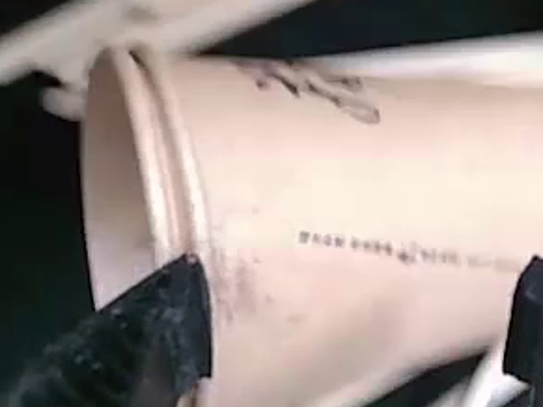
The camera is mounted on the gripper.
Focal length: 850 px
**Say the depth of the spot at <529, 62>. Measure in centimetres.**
20.3

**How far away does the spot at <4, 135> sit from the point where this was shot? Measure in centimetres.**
17.7

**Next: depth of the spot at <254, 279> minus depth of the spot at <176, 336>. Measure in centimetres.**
2.4

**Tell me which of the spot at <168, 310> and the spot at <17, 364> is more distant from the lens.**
spot at <17, 364>

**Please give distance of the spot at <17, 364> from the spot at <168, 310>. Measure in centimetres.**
8.0

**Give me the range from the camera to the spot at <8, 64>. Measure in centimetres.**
17.5

